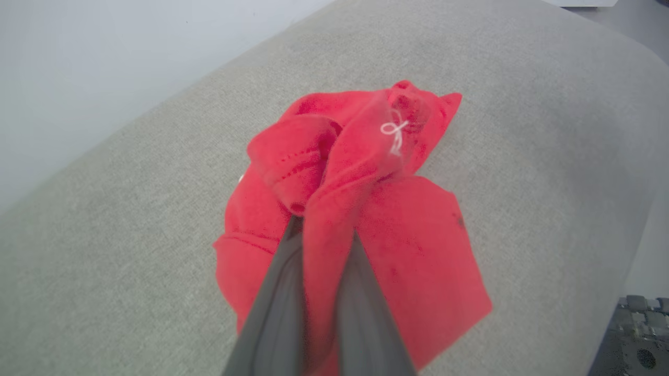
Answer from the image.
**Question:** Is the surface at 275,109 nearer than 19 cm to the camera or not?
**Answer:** no

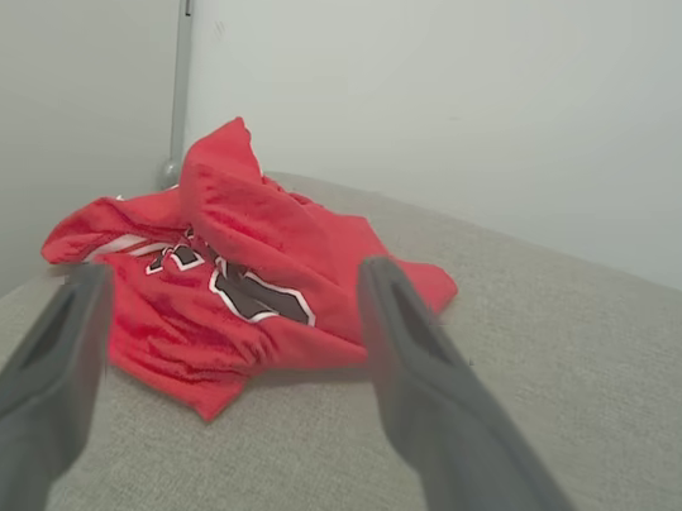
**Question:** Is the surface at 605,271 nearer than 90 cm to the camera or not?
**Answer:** yes

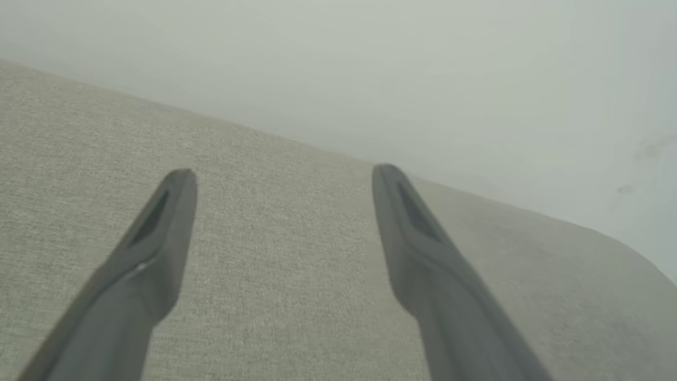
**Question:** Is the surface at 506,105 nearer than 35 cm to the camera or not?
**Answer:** no

